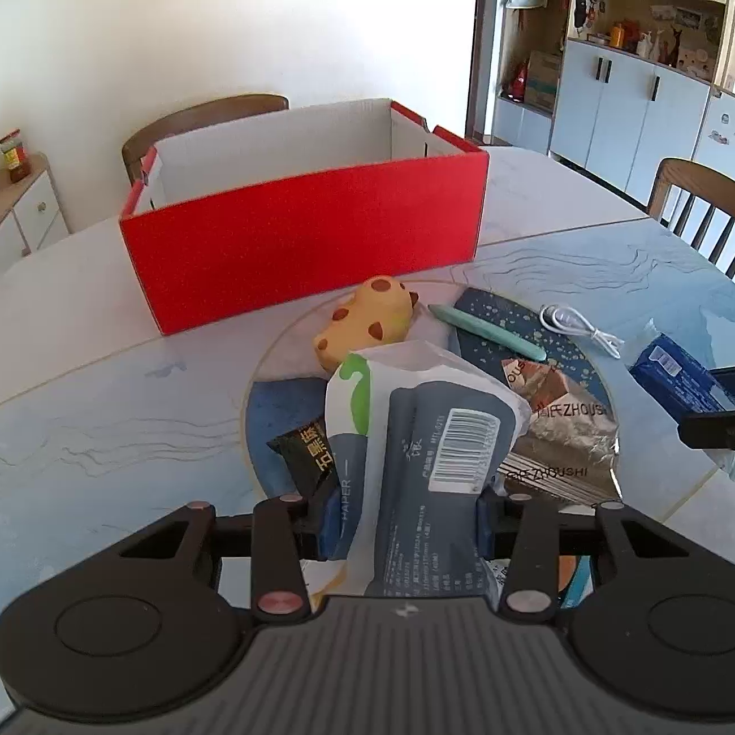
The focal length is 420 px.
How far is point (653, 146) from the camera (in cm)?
164.9
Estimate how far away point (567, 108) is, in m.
2.04
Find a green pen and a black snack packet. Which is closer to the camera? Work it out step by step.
Green pen: pixel (448, 315), depth ≈ 31.7 cm
Black snack packet: pixel (303, 448), depth ≈ 21.2 cm
Compare the depths: 21.2 < 31.7
Closer to the camera: black snack packet
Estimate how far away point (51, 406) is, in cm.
25.1
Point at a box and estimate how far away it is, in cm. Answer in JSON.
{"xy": [263, 210], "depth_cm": 26.2}
